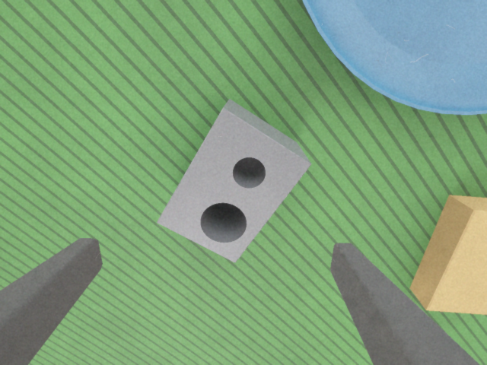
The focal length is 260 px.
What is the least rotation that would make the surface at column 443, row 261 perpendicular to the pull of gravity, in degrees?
90
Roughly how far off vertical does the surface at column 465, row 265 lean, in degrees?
90
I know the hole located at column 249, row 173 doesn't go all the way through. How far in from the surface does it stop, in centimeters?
2.1
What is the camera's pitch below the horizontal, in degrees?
67
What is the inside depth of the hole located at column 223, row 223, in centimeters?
3.9
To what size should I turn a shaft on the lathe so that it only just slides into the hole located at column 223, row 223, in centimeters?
2.4
